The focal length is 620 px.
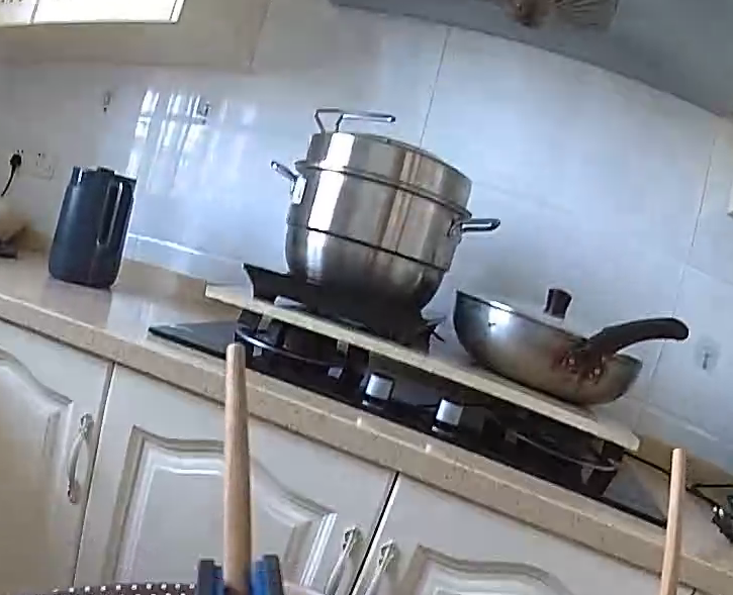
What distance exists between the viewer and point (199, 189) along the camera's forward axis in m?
1.433

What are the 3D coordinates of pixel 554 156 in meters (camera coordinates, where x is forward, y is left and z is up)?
(1.242, -0.397, 0.303)

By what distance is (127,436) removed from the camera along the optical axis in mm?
795

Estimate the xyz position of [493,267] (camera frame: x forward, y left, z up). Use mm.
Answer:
(1272, -264, 68)

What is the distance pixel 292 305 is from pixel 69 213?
1.710 ft

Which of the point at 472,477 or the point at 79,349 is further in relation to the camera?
the point at 79,349

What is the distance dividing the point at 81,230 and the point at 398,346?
66.2 centimetres

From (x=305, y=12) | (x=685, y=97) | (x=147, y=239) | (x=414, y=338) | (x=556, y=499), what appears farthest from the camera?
(x=147, y=239)

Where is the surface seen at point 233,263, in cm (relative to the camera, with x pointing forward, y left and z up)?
(141.4, 30.3, 8.2)

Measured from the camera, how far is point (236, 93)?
4.607ft

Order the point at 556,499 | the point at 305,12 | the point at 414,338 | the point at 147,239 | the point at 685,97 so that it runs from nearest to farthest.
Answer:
the point at 556,499
the point at 414,338
the point at 685,97
the point at 305,12
the point at 147,239

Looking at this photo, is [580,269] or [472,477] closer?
[472,477]

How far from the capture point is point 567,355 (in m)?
0.819

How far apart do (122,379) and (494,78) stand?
38.25 inches

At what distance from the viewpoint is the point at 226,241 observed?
1418mm

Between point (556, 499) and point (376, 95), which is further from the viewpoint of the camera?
point (376, 95)

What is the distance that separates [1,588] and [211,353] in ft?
1.936

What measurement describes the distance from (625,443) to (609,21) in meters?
0.773

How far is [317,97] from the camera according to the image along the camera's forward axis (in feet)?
4.454

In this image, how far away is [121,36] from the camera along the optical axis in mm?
1221

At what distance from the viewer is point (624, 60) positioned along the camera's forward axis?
115.0 centimetres

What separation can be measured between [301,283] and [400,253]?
0.516 ft

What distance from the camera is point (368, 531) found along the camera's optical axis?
719 mm
